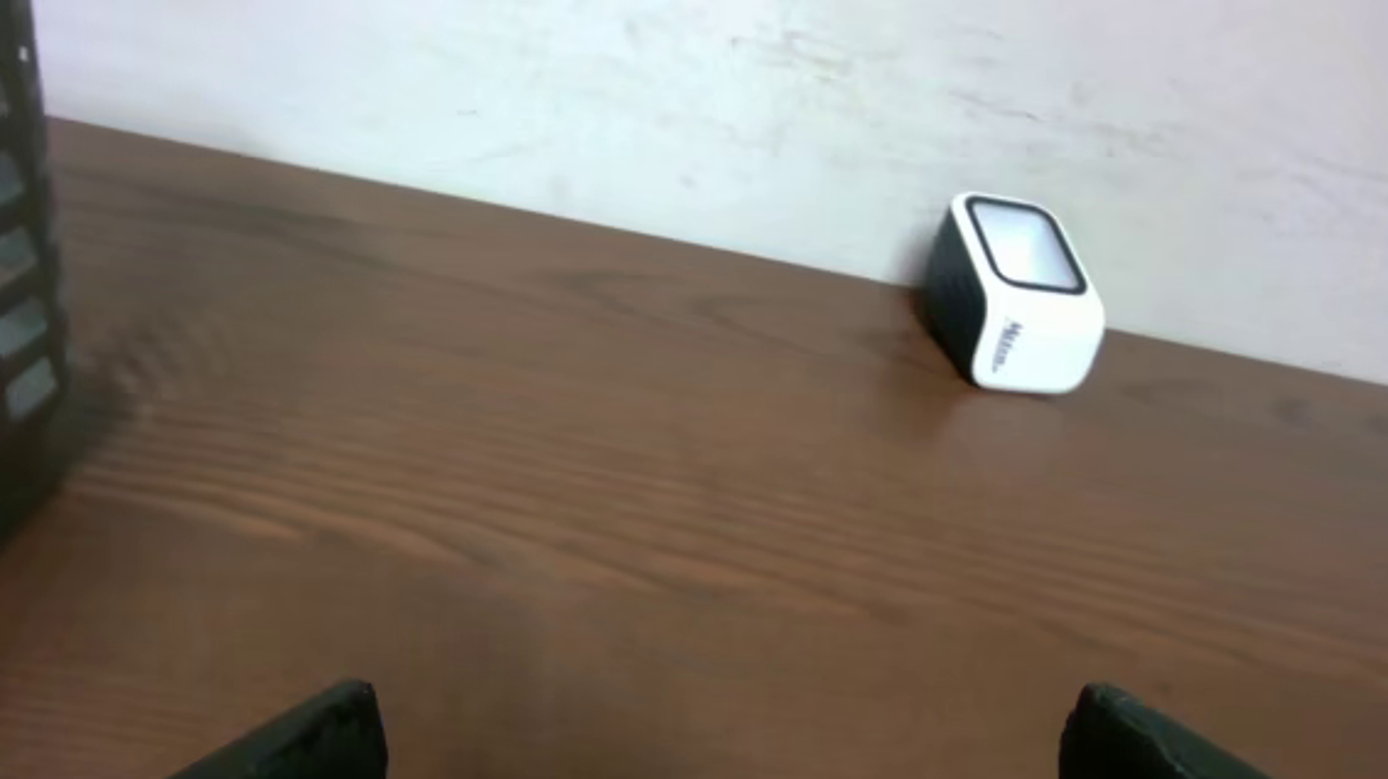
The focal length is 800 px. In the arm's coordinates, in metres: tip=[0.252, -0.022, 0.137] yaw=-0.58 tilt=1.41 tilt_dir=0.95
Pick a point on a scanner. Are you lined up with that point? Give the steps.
Scanner: pixel (1023, 293)
Going straight down, the gripper lands: below the image
Offset right in the image ~ 0.204 m
Offset up in the image ~ 0.381 m
Image right, in the arm's axes = (cos(yaw), sin(yaw)) = (cos(-0.58), sin(-0.58)) = (0.836, -0.548)
Image up, in the arm's axes = (-sin(yaw), cos(yaw)) = (0.548, 0.836)
Move = offset right * image right + offset up * image up = 0.204 * (0.836, -0.548) + 0.381 * (0.548, 0.836) = (0.379, 0.207) m
Goal = tip + move = (0.252, -0.022) + (0.379, 0.207) = (0.631, 0.185) m
Distance to move = sqrt(0.379**2 + 0.207**2) = 0.432 m
Lined up (within 0.02 m)? 0.432 >= 0.02, so no
